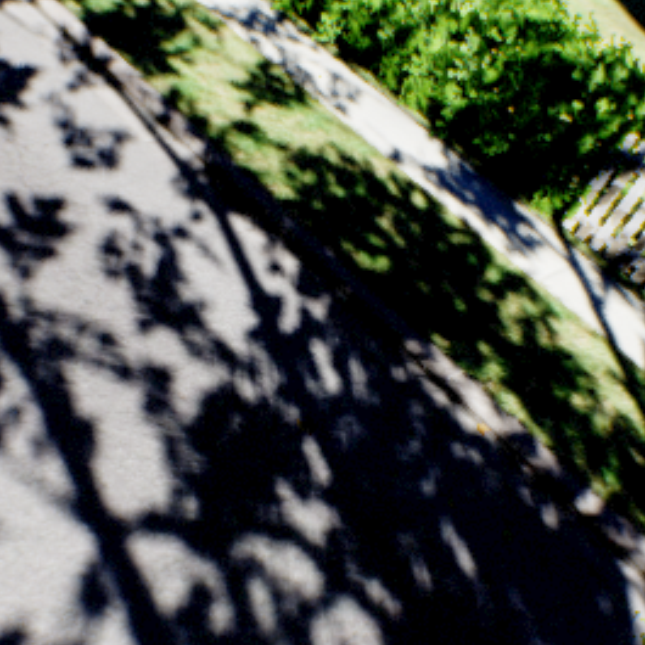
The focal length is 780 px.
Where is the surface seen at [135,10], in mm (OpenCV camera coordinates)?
(-2090, -3443, 8832)

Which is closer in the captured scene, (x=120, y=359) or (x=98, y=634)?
(x=98, y=634)

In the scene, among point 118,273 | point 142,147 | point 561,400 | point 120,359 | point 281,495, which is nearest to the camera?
point 281,495

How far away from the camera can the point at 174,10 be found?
9.22 meters

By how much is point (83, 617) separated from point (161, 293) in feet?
8.51

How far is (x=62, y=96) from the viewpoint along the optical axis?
7239mm

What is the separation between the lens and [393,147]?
28.7 ft

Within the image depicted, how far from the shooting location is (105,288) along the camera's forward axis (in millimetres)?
5588

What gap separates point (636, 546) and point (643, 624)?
560mm

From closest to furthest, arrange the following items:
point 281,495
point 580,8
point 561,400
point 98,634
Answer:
point 98,634
point 281,495
point 561,400
point 580,8

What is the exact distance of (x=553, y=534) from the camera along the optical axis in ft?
17.9

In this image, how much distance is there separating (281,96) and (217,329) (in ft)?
12.7

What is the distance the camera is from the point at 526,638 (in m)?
4.71

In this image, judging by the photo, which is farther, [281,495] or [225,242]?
[225,242]

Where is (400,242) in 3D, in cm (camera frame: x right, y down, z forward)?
(72, -73, 734)

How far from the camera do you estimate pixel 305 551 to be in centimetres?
458

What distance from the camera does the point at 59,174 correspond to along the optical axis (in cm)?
637

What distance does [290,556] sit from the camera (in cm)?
451

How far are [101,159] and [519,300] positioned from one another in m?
3.99

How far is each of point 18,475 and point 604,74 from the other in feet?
22.2

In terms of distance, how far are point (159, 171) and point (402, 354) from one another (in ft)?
8.84

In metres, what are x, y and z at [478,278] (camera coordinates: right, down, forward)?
(1.46, -0.40, 7.38)

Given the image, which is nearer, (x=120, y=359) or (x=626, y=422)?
(x=120, y=359)
